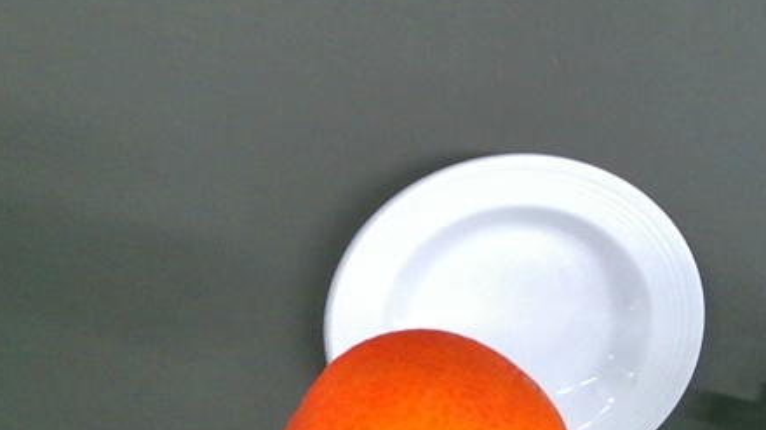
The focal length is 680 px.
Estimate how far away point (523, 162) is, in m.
0.362
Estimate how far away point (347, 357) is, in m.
0.141
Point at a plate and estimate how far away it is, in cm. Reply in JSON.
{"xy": [514, 293], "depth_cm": 40.2}
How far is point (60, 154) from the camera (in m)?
0.378
